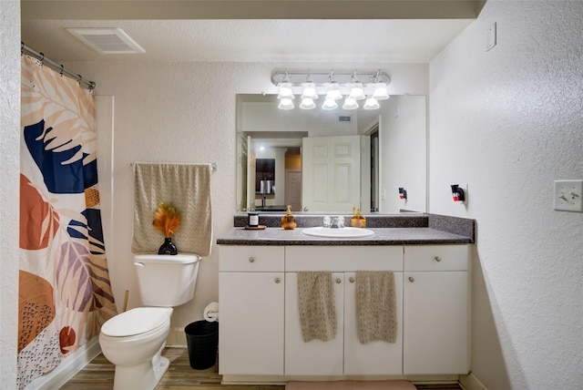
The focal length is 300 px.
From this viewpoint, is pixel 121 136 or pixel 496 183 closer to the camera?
pixel 496 183

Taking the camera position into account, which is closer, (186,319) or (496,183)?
(496,183)

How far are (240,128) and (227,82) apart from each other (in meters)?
0.36

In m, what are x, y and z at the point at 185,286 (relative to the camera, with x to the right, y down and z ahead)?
(-0.73, 0.63, 2.07)

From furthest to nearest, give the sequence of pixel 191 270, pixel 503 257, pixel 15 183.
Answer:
pixel 191 270 > pixel 503 257 > pixel 15 183

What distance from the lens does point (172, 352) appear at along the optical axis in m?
2.15

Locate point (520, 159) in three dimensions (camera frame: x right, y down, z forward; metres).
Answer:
(1.03, -0.16, 1.36)

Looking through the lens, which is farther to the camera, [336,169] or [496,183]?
[336,169]

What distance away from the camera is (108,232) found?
224cm

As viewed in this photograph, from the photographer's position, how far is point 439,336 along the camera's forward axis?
1.76m

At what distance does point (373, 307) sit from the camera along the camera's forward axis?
1732 millimetres

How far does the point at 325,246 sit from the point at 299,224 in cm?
54

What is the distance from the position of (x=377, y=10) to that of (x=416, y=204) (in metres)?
1.34

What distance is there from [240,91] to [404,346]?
2.01 metres

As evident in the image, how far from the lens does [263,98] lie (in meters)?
2.28

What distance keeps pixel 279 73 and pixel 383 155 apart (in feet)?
3.28

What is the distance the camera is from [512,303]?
4.73 feet

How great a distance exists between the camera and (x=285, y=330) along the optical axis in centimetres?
173

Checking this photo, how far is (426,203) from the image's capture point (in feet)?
7.48

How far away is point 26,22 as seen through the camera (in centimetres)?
170

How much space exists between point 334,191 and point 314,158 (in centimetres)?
30

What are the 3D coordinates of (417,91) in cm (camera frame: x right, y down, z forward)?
(95, -78, 228)

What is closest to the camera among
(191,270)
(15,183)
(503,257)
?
(15,183)
